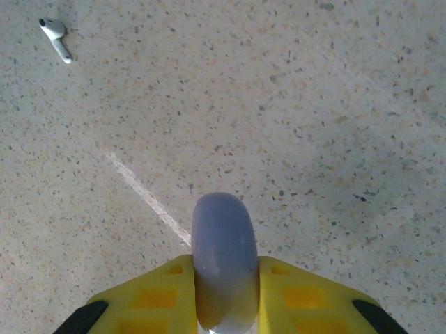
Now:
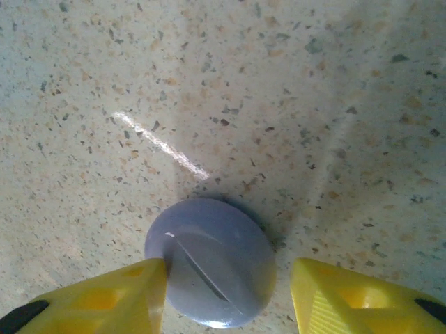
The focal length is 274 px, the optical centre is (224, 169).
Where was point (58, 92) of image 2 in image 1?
[230, 154]
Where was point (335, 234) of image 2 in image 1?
[425, 279]
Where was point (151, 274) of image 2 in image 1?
on the gripper
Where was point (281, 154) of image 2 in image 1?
[398, 224]
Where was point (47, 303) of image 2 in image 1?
on the gripper
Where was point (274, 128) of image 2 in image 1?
[397, 208]
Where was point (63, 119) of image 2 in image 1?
[226, 172]
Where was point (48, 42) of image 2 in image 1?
[238, 123]
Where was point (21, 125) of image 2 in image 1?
[180, 168]
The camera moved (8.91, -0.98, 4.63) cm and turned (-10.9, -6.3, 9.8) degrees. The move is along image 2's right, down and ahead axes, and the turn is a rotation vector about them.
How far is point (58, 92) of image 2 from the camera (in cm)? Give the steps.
Same point in image 1: (230, 154)
Lens distortion: small
With the camera's turn undone = (230, 154) rotated by (10.9, 6.3, -9.8) degrees = (254, 97)
Shift in x = 254 - 58 = 196 px
Pixels from centre = 254 - 224 = 30 px
Depth = (focal length * move right - pixels from centre * move ahead) / shift = (274 * 8.91 - 30 * 4.63) / 196 = (2441.34 - 138.9) / 196 = 2302.44 / 196 = 11.7 cm
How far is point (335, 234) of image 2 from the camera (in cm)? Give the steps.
Same point in image 1: (425, 279)
Lens distortion: small
With the camera's turn undone = (425, 279) rotated by (10.9, 6.3, -9.8) degrees = (477, 191)
Shift in x = 477 - 335 = 142 px
Pixels from centre = 477 - 224 = 253 px
Depth = (focal length * move right - pixels from centre * move ahead) / shift = (274 * 8.91 - 253 * 4.63) / 142 = (2441.34 - 1171.39) / 142 = 1269.95 / 142 = 8.9 cm
